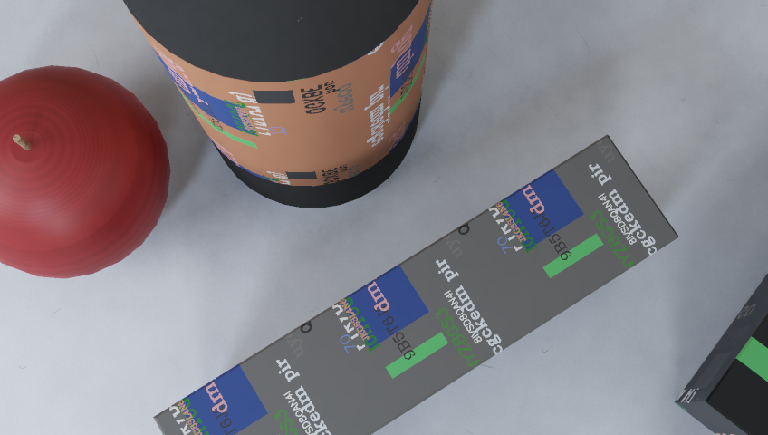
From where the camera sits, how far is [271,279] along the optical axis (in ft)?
1.291

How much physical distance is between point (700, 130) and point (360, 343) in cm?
18.9

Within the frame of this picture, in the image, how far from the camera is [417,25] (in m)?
0.269

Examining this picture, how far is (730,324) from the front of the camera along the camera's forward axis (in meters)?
0.389

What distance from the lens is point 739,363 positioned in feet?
1.144

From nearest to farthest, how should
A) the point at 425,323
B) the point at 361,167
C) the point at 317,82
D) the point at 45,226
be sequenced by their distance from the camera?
the point at 317,82, the point at 425,323, the point at 45,226, the point at 361,167

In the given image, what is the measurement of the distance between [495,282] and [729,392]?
0.105 m

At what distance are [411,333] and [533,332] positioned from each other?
0.100m

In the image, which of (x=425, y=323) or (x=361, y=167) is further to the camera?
(x=361, y=167)

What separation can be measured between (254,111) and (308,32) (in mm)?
59

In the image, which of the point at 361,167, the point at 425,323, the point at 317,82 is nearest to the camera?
the point at 317,82

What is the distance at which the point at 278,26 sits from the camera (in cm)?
21.3

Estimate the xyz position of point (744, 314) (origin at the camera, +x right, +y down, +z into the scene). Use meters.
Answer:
(0.140, 0.038, 0.380)

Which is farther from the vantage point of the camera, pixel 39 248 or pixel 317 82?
pixel 39 248

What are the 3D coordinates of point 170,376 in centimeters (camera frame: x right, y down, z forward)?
(-8.4, 6.3, 38.6)

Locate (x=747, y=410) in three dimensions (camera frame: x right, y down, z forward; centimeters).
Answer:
(12.9, 6.8, 34.5)

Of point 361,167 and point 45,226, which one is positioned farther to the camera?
point 361,167

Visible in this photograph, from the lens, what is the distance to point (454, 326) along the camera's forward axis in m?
0.304

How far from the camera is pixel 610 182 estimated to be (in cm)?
31.3

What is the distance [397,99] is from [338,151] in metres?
0.028

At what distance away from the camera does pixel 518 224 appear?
0.310m

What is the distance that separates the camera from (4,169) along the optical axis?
32.9cm

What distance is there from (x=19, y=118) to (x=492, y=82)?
18.8cm
